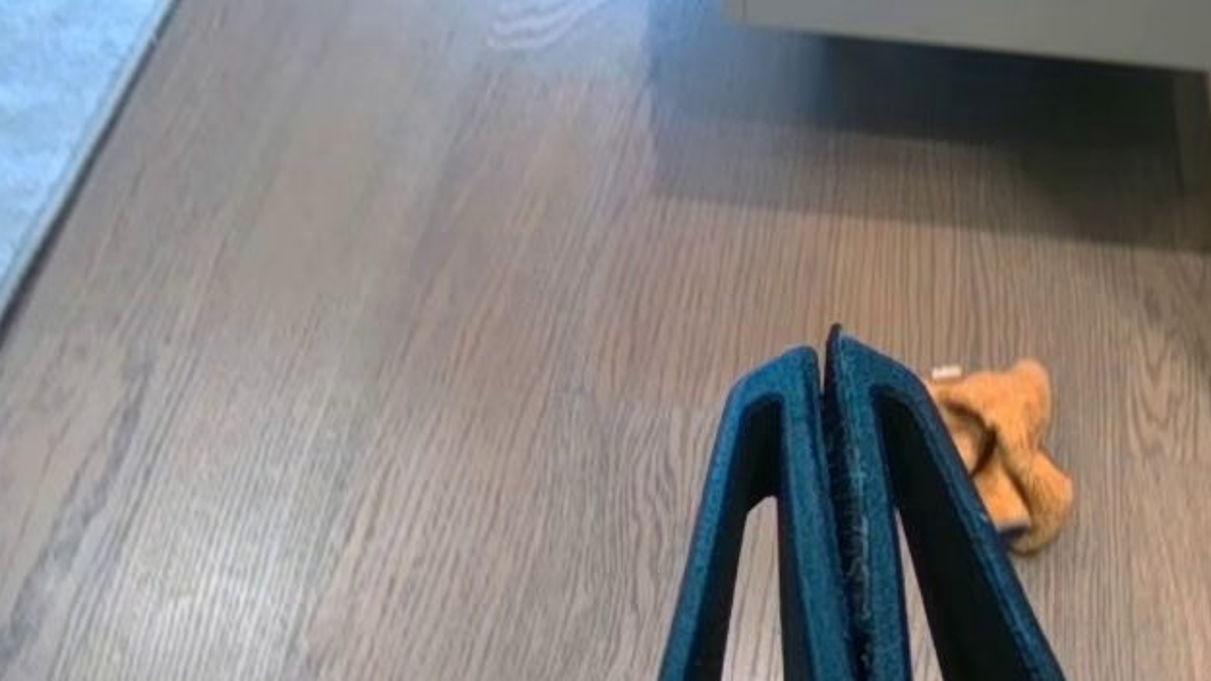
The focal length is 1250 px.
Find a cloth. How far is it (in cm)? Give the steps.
Position in the image: (1010, 447)
Endpoints: (983, 370), (1057, 534)
Size in pixels = √((1057 - 983)² + (534 - 370)²) = 180 px
Physical size ≈ 11.4 cm
Depth = focal length · physical size / size in pixels = 1250 · 11.4 / 180 = 79.2 cm
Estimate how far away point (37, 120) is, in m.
0.968
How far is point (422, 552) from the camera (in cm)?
78.9
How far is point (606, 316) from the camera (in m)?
0.892
